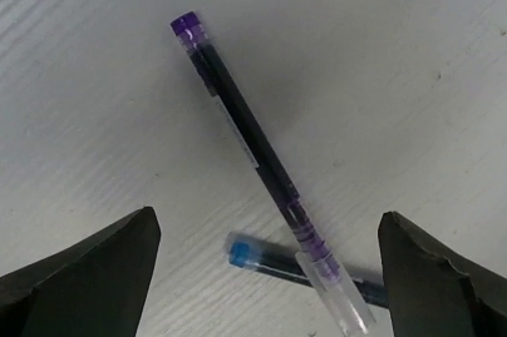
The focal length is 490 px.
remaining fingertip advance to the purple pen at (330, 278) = 1.1 cm
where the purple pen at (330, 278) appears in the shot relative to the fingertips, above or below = Below
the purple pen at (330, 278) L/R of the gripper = Right
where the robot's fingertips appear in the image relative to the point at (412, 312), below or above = Above
